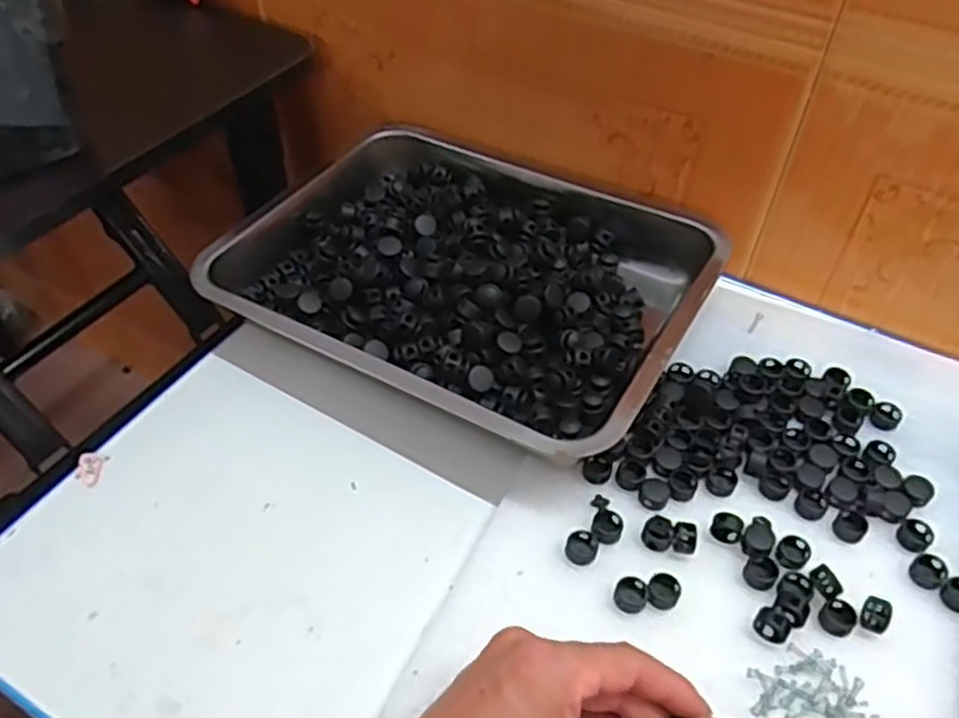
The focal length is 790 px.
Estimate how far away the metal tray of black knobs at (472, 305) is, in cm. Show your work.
Endpoints: (212, 243), (627, 432)
Real size ≈ 31.8 cm
Size in the image = √((627 − 212)² + (432 − 243)²) = 456 px
Depth = focal length × real size ÷ size in the image = 790 × 31.8 ÷ 456 = 55.1 cm
